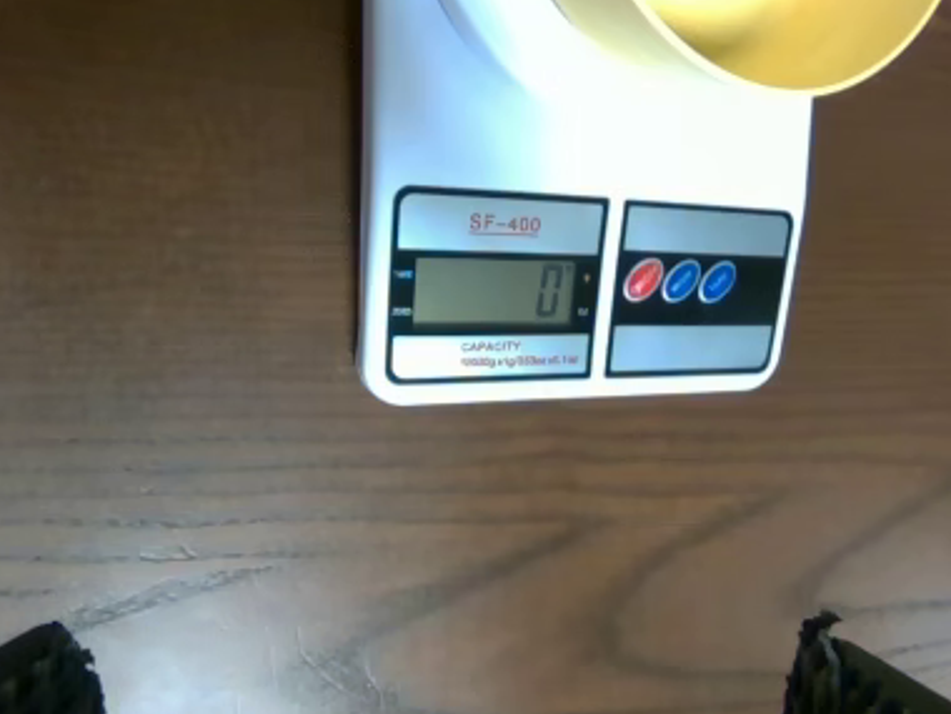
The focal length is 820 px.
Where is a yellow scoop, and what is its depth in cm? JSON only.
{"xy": [787, 18], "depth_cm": 22.8}
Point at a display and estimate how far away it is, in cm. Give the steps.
Pixel: (471, 291)
Opposite edges: (494, 259), (494, 321)
Apparent span = 321 - 259 = 62 px
Physical span ~ 1.8 cm
Distance = focal length * physical span / apparent span = 820 * 1.8 / 62 = 23.8 cm
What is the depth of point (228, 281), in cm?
22.7
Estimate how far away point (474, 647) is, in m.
0.273
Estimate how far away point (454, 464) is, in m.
0.261
